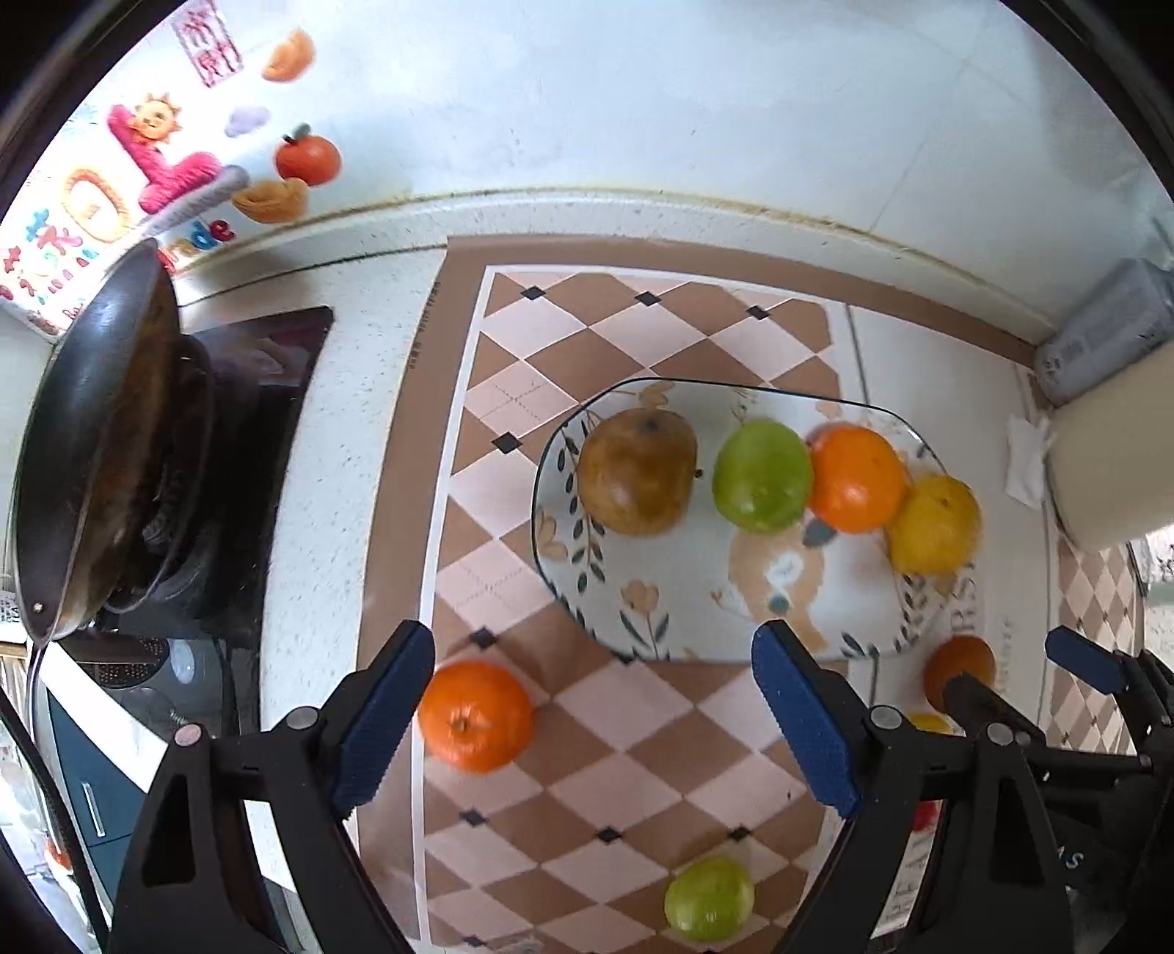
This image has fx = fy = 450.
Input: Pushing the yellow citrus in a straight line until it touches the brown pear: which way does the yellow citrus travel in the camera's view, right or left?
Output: left
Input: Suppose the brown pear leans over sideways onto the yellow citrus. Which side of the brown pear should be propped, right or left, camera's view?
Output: right
